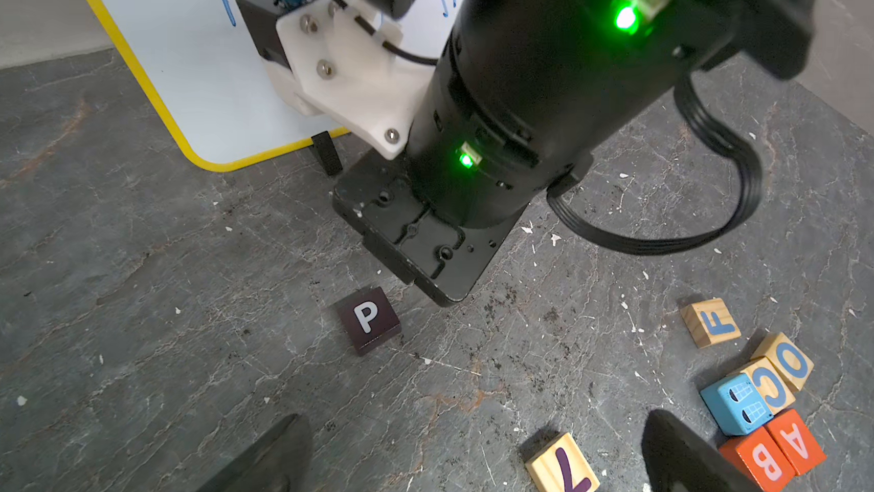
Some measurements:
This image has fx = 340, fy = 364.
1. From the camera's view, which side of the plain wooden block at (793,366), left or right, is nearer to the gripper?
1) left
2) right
1
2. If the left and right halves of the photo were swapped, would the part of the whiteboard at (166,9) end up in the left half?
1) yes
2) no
2
